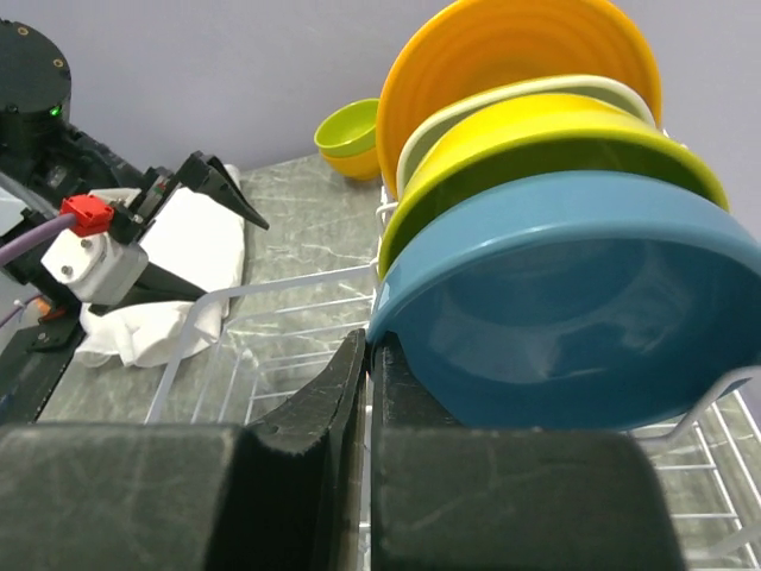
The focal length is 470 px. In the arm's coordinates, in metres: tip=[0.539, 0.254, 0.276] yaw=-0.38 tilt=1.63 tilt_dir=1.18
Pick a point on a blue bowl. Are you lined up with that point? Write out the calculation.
Blue bowl: at (587, 297)
Spot straight below the gripper: (470, 547)
Error right in the picture ≈ 0.074 m
Error up in the picture ≈ 0.025 m
Picture right, in the arm's axes = (cos(yaw), sin(yaw)) = (cos(-0.38), sin(-0.38)) = (0.929, -0.371)
Picture up, in the arm's axes = (-sin(yaw), cos(yaw)) = (0.371, 0.929)
Move = error right × picture right + error up × picture up = 0.074 × (0.929, -0.371) + 0.025 × (0.371, 0.929) = (0.078, -0.004) m
New position = tip + move = (0.539, 0.254) + (0.078, -0.004) = (0.617, 0.250) m
Length of the move = √(0.078² + (-0.004)²) = 0.078 m
Lined up (within 0.02 m)? 0.078 ≥ 0.02, so no
